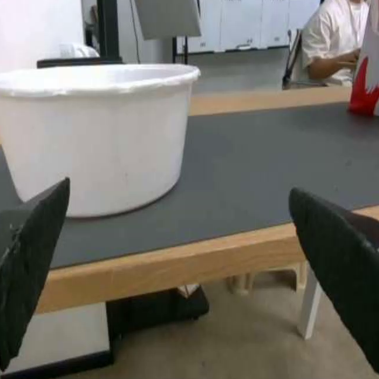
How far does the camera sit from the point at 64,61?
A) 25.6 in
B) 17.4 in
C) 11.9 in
A) 25.6 in
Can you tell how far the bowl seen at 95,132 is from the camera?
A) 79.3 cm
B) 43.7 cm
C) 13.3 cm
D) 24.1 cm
D) 24.1 cm
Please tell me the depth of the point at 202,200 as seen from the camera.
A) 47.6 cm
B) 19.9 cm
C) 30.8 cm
C) 30.8 cm
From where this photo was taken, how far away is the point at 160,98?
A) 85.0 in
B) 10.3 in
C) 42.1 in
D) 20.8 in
B) 10.3 in
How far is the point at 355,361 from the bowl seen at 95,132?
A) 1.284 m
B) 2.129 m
A) 1.284 m
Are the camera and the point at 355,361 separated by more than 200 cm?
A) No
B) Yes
A) No
